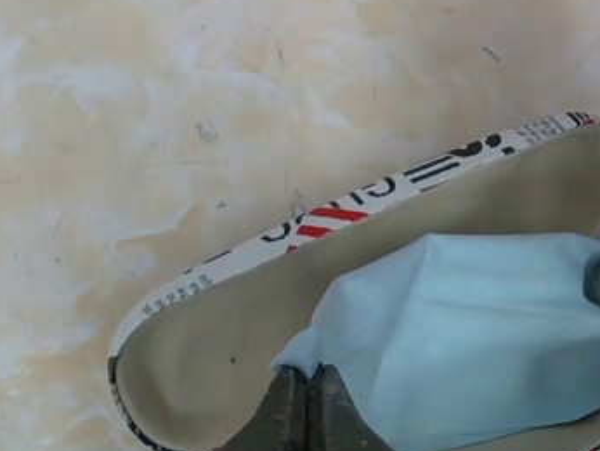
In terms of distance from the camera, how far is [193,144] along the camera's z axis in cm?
22.1

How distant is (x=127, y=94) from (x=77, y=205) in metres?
0.04

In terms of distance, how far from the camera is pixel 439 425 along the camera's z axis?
0.17m

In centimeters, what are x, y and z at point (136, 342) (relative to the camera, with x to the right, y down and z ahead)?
(-4.0, 2.9, 16.3)

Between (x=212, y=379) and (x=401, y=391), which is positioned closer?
(x=401, y=391)

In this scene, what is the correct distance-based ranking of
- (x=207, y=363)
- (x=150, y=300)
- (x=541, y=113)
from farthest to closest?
(x=541, y=113) > (x=207, y=363) > (x=150, y=300)

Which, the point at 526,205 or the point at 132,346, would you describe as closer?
the point at 132,346

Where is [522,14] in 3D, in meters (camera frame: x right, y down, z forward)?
(0.081, -0.076, 0.252)

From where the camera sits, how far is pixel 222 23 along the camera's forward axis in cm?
23.2

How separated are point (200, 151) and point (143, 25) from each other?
0.05 m

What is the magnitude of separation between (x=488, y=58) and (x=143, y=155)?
4.92 inches

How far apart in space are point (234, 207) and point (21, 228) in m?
0.07

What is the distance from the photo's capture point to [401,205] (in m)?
0.17

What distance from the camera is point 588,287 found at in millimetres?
182

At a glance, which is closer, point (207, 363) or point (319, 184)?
point (207, 363)

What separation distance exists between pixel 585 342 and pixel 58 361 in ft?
0.49

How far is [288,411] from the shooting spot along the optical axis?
0.11m

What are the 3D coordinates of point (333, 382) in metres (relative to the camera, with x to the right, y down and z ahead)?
(0.007, 0.031, 0.130)

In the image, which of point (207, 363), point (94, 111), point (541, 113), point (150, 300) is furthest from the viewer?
point (541, 113)

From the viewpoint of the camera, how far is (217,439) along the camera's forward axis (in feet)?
0.65

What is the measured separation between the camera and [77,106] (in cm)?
21.8

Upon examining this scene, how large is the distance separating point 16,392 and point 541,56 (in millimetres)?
210

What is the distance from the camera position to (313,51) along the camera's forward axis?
0.771 ft
